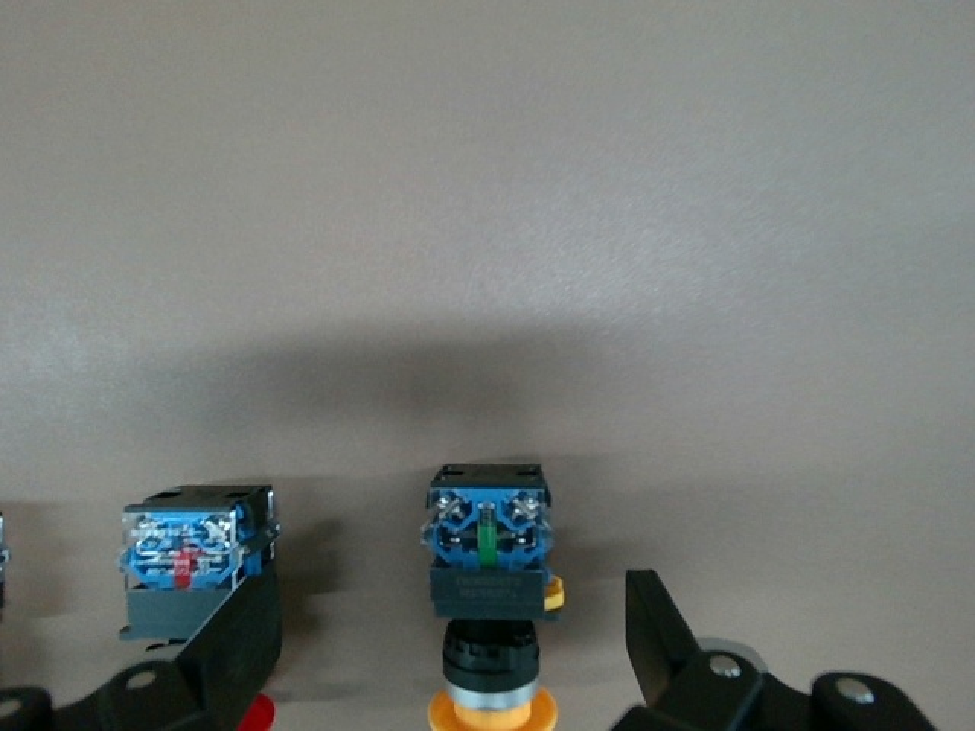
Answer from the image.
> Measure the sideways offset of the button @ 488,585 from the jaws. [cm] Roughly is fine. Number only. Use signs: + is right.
1
